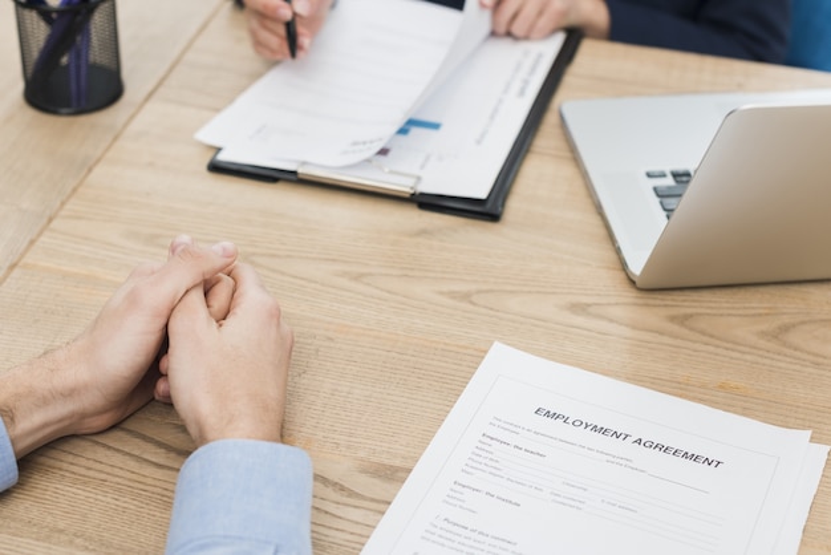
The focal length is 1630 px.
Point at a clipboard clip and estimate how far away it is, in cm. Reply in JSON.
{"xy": [364, 178], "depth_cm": 126.2}
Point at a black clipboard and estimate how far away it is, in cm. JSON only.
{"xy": [430, 199], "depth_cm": 125.3}
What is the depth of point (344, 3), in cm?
147.5
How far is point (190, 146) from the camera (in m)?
1.306
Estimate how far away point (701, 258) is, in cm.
116.3
